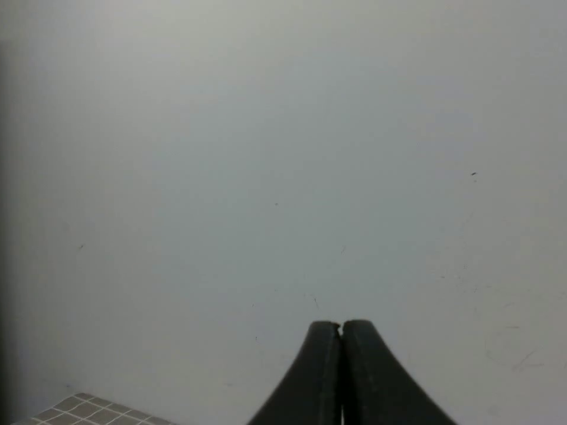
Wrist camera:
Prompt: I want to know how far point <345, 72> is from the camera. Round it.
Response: 24 inches.

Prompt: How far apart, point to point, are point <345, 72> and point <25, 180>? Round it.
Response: 25 inches.

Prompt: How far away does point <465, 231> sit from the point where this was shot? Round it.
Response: 22 inches.

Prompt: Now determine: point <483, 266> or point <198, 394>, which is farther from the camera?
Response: Point <198, 394>.

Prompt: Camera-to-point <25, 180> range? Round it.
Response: 37 inches.

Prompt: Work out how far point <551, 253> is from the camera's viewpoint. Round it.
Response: 20 inches.

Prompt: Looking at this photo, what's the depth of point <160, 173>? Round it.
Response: 31 inches.

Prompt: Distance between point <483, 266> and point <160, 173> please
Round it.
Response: 18 inches.

